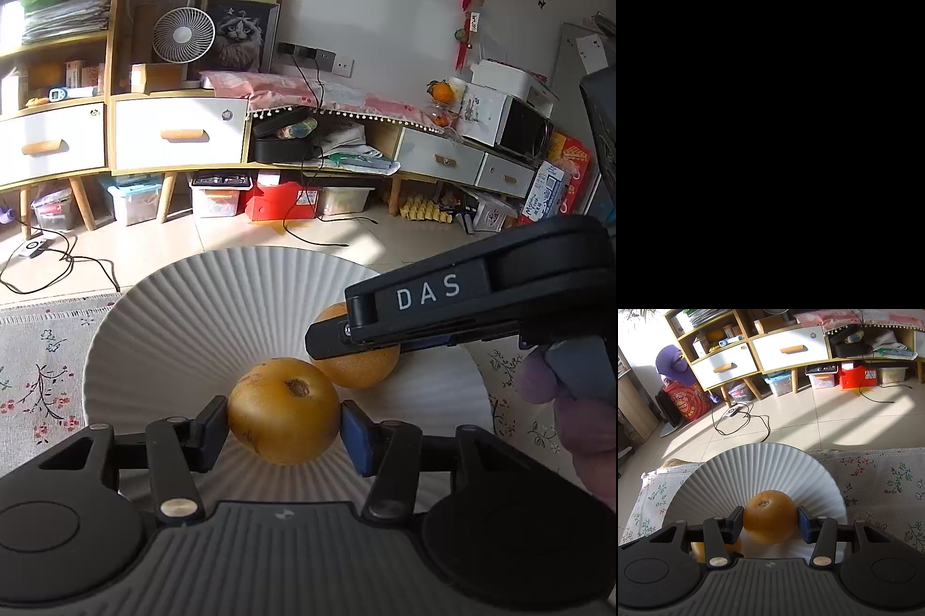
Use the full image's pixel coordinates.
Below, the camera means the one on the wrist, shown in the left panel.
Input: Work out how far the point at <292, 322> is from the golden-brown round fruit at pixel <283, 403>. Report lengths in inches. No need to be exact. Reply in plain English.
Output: It comes to 4 in.
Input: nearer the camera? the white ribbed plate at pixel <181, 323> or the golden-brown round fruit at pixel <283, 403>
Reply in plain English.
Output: It's the golden-brown round fruit.
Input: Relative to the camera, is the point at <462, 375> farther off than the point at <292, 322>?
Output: No
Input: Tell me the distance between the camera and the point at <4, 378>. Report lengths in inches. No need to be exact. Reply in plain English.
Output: Estimated at 6 in.
